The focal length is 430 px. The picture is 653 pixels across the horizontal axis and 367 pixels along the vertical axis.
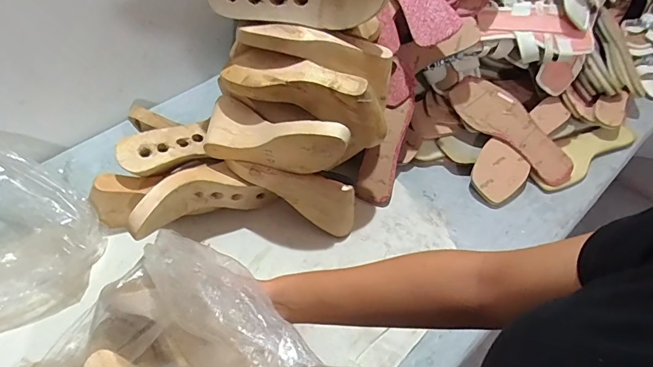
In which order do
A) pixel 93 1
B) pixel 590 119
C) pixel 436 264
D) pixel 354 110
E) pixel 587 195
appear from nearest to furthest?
pixel 436 264 < pixel 354 110 < pixel 93 1 < pixel 587 195 < pixel 590 119

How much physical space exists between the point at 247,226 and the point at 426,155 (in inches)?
13.18

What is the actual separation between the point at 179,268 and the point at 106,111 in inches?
19.48

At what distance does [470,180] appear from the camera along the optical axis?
725 millimetres

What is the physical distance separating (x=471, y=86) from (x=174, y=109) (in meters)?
0.557

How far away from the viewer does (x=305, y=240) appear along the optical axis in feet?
2.225

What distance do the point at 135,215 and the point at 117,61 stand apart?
33.8 centimetres

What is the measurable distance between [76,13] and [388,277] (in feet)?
1.955

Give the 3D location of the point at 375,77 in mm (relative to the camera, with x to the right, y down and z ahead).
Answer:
(69, -149, 599)

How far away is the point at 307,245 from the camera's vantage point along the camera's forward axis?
68.0 centimetres

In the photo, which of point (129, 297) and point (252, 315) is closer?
point (252, 315)

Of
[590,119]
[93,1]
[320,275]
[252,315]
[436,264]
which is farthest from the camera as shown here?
[590,119]

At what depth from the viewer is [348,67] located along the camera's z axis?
593 mm

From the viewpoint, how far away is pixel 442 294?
1.277ft

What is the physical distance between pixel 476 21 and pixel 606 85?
32.7cm

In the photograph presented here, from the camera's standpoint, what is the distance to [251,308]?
363 mm

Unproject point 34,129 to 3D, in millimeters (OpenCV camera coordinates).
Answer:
(-481, -89, 704)

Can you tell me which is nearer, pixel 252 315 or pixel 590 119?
pixel 252 315

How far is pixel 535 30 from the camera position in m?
0.703

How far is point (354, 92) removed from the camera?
536mm

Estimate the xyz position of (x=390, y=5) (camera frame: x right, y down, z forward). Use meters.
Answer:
(0.103, -0.288, 0.690)

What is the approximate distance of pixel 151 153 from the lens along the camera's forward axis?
62.4cm

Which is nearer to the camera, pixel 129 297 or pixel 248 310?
pixel 248 310
